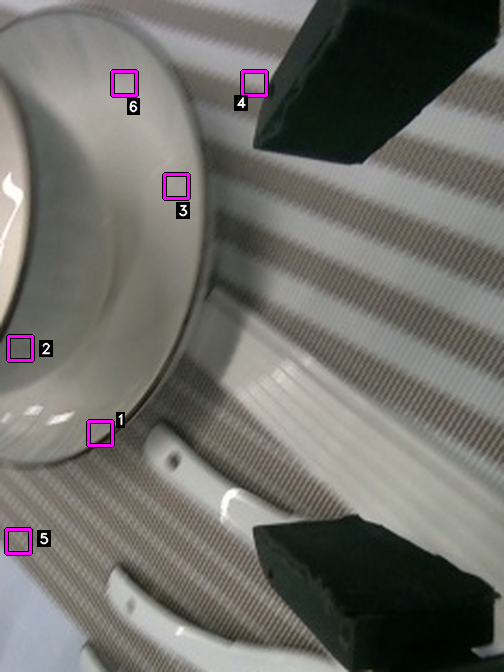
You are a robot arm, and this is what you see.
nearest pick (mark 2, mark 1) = Mark 2.
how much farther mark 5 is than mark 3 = 4 centimeters.
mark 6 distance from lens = 20 centimeters.
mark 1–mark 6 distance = 14 centimeters.
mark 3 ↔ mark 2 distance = 9 centimeters.
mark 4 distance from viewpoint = 19 centimeters.
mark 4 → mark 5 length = 23 centimeters.
